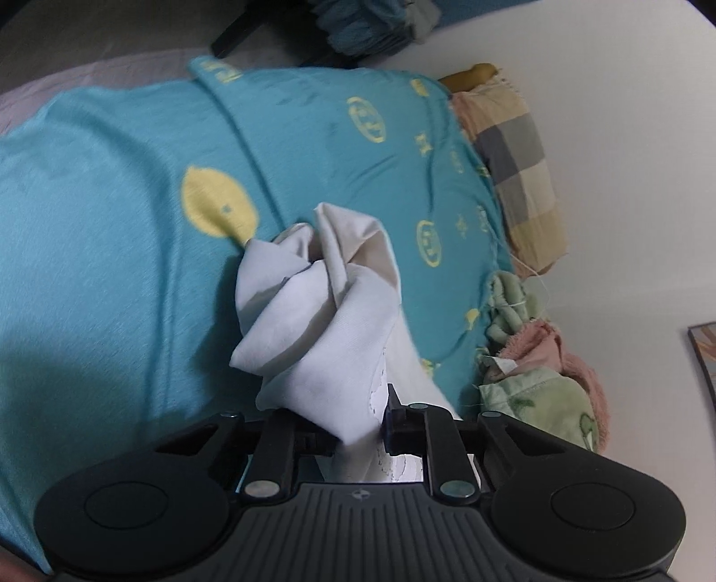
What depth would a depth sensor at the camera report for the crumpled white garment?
146 mm.
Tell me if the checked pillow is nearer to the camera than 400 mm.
No.
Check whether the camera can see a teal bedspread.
Yes.
